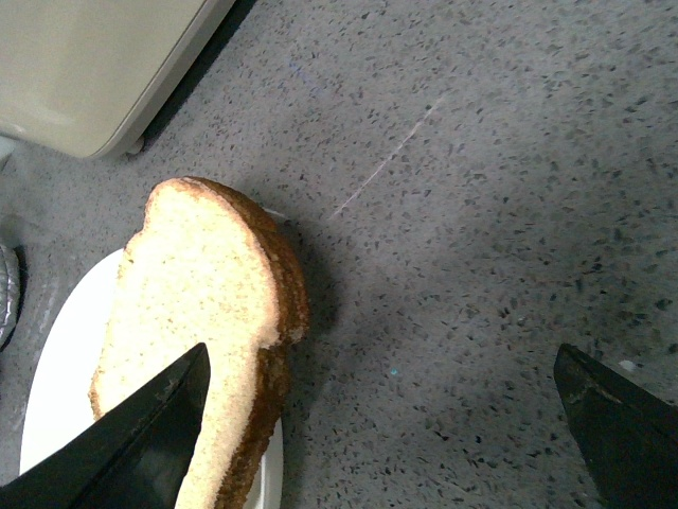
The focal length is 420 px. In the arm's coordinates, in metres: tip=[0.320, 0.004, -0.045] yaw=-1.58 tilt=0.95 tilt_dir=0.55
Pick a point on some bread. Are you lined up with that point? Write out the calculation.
Bread: at (201, 298)
Going straight down, the gripper lands at: (443, 357)
Gap right in the image ≈ -0.073 m
Gap up in the image ≈ 0.019 m
Image right, in the arm's axes = (cos(yaw), sin(yaw)) = (cos(-1.58), sin(-1.58)) = (-0.009, -1.000)
Image up, in the arm's axes = (-sin(yaw), cos(yaw)) = (1.000, -0.009)
Move = gap right * image right + gap up * image up = -0.073 * (-0.009, -1.000) + 0.019 * (1.000, -0.009) = (0.020, 0.073) m
Goal = tip + move = (0.320, 0.004) + (0.020, 0.073) = (0.340, 0.077) m
Distance to move = sqrt(0.020^2 + 0.073^2) = 0.076 m
Lined up (within 0.02 m)? 0.076 >= 0.02, so no
